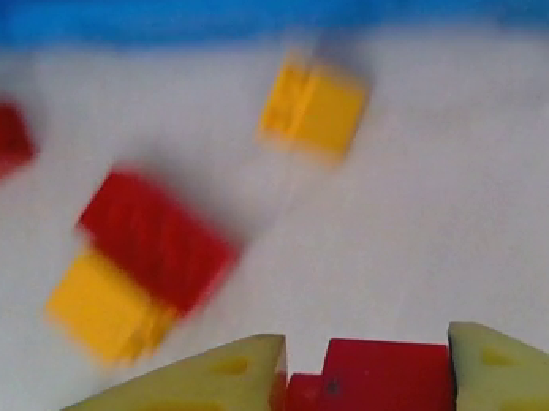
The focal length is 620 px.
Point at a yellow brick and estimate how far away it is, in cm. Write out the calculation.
Position in the image: (314, 105)
Opposite edges: (271, 91), (359, 124)
Apparent size = sqrt((359 - 271)**2 + (124 - 91)**2) = 94 px
True size ~ 3.7 cm
Depth = focal length * true size / apparent size = 620 * 3.7 / 94 = 24.4 cm
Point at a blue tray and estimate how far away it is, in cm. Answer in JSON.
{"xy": [246, 2], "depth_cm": 21.6}
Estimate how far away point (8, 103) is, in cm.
29.1
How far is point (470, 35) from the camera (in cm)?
25.4
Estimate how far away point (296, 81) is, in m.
0.240
